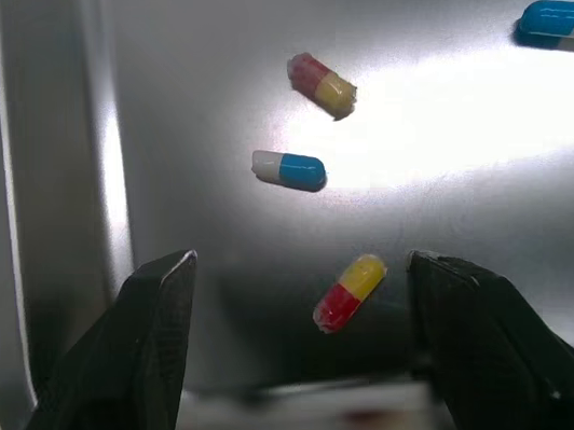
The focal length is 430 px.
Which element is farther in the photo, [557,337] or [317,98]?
[317,98]

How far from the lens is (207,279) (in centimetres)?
11.1

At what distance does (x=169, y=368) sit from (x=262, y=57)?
8.3 cm

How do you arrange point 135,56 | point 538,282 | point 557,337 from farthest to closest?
1. point 135,56
2. point 538,282
3. point 557,337

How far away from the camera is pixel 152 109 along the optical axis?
0.120 meters

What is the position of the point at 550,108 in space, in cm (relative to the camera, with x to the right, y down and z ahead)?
(6.3, -2.5, 10.3)

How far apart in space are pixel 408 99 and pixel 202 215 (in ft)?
0.200

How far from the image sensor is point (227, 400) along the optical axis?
103 millimetres

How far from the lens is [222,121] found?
116mm

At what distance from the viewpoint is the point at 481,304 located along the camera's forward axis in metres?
0.075

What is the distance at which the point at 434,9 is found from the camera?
11.0 cm

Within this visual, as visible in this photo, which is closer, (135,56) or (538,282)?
(538,282)

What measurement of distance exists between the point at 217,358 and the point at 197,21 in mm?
93

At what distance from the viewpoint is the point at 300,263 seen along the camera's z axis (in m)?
0.108

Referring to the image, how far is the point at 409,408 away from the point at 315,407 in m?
0.021

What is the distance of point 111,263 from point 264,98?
6.1 centimetres

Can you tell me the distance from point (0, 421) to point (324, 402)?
74 millimetres

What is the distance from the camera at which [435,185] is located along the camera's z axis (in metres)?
0.105

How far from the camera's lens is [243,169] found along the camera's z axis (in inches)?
4.45

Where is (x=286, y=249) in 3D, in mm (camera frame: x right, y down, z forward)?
(0, 9, 109)

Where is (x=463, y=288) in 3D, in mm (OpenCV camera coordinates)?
(35, 14, 84)

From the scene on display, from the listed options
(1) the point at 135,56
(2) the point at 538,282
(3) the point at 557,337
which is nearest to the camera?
(3) the point at 557,337

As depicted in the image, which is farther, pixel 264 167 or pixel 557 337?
pixel 264 167
